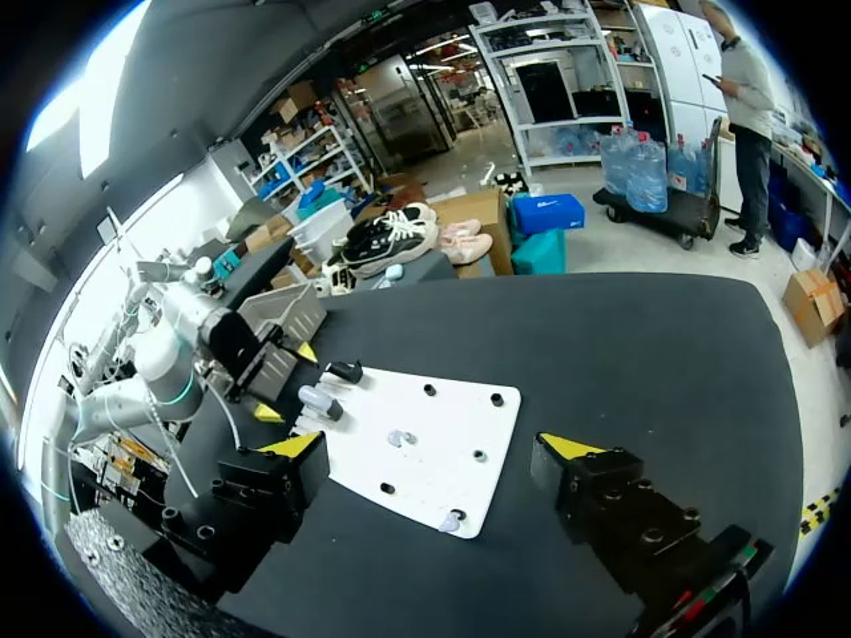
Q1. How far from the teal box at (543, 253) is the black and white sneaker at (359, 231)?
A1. Straight-line distance, the black and white sneaker at (359, 231) to the teal box at (543, 253): 77.4cm.

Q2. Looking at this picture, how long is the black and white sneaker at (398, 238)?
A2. Lengthwise, the black and white sneaker at (398, 238) comes in at around 28.3cm.

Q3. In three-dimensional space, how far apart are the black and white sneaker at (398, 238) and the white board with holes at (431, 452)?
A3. Straight-line distance, the black and white sneaker at (398, 238) to the white board with holes at (431, 452): 65.3cm.

